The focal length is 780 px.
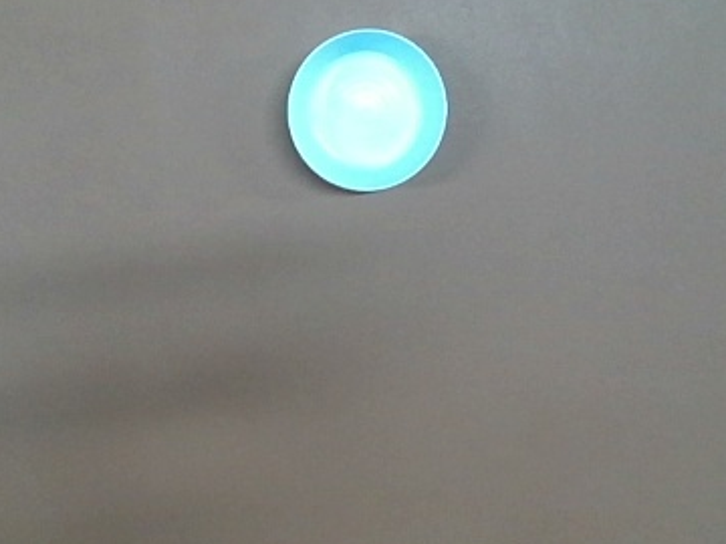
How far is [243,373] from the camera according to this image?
667 millimetres

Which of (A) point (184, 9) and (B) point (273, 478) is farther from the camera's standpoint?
(B) point (273, 478)

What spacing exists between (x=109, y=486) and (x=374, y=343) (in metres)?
0.270

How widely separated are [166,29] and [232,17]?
2.12 inches

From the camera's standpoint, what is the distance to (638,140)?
0.643m

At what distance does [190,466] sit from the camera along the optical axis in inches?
26.79

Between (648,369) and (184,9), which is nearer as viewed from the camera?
(184,9)

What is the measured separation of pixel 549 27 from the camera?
24.58 inches

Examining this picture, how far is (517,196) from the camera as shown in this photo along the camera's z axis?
64.8cm

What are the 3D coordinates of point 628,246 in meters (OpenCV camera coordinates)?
(0.218, -0.021, 0.659)

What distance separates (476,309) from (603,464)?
0.182 meters

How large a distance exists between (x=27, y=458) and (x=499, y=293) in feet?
1.438

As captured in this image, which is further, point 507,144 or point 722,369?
point 722,369

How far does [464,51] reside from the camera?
62.5cm

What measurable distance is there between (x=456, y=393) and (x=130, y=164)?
336mm

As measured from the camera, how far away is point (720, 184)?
65.2 cm

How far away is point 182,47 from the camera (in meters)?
0.616

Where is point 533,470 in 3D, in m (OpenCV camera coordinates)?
(0.149, 0.175, 0.692)

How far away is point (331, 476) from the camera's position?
687mm

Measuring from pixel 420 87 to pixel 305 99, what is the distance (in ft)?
0.295

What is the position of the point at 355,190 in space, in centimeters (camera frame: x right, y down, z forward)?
(-0.7, -6.7, 64.3)
